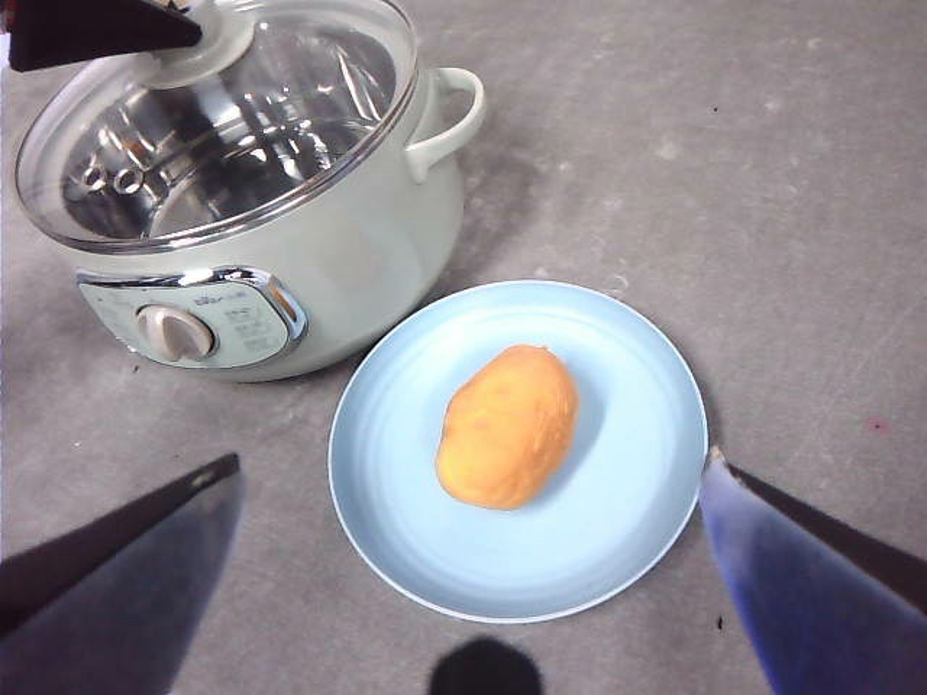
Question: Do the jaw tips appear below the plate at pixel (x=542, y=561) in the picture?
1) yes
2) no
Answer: 2)

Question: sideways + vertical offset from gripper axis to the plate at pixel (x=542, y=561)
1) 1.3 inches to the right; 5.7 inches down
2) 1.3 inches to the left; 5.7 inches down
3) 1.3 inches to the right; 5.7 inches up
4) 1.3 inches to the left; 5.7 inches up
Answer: 1)

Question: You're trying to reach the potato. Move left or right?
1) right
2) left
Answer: 1)

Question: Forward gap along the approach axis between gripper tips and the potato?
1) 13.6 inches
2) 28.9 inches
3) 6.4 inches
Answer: 3)

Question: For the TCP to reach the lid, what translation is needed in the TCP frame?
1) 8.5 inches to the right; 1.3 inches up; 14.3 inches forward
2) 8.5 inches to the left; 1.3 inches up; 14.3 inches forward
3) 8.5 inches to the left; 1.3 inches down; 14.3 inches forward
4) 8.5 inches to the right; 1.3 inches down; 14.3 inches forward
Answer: 2)

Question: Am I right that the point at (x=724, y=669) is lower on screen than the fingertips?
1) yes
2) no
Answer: 1)

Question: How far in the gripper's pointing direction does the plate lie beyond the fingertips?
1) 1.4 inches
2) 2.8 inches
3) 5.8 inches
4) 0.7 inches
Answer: 3)

